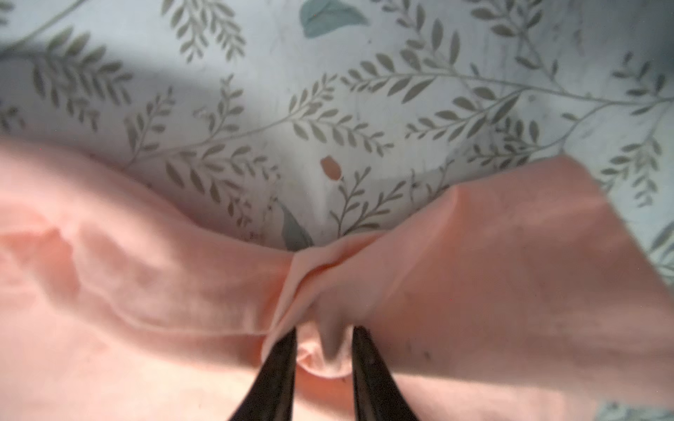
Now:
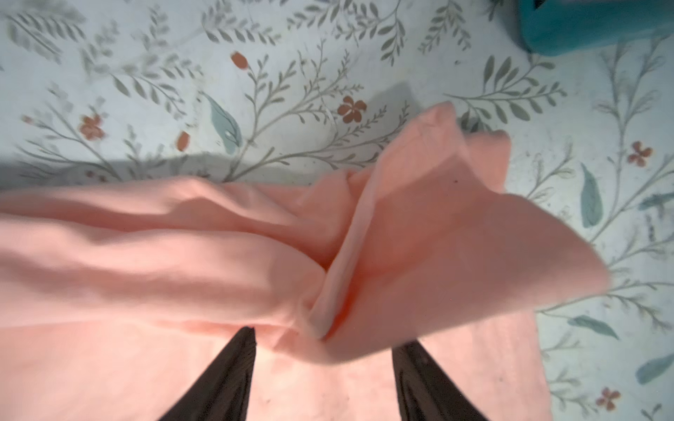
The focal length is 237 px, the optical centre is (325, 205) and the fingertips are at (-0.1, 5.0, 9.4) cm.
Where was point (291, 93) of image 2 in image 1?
[389, 220]
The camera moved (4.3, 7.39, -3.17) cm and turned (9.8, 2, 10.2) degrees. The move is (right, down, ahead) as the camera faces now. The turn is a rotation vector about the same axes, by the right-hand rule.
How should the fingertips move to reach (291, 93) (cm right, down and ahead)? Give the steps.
Match in image 1: (389, 220)
Lens distortion: small
With the camera's turn undone = (389, 220) rotated by (-9.8, -2, -10.2) degrees = (387, 250)
Disparity in y = 250 - 93 = 157 px
Pixels from centre = 250 - 205 = 45 px
Depth = (focal length * move down - pixels from centre * move ahead) / disparity = (237 * 7.39 - 45 * (-3.17)) / 157 = (1751.43 - (-142.65)) / 157 = 1894.08 / 157 = 12.1 cm
Right of the camera: about -1.7 cm
Down from the camera: about -5.3 cm
Offset = (right, down, depth) - fingertips = (-1.7, -5.3, 12.1) - (-0.1, 5.0, 9.4) = (-1.6, -10.3, 2.7) cm
Would the fingertips close on that exact spot? no
